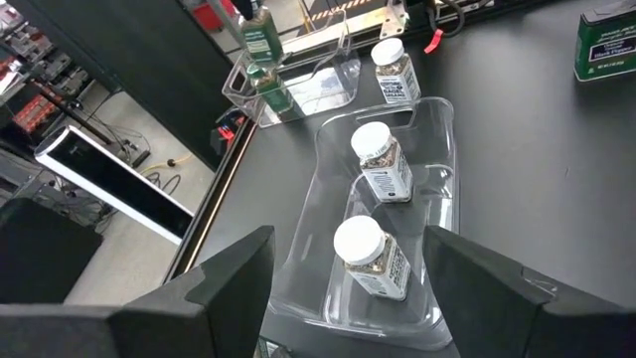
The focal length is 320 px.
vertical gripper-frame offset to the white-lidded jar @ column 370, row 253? 3.8 inches down
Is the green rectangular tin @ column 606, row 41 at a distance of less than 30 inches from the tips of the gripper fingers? yes
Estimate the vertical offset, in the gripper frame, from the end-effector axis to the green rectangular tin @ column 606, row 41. 3.2 inches up
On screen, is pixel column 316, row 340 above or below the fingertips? below
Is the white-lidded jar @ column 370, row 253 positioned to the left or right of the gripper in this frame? right
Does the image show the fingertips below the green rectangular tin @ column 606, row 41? yes
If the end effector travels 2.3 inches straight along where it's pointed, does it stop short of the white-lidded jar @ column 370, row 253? yes
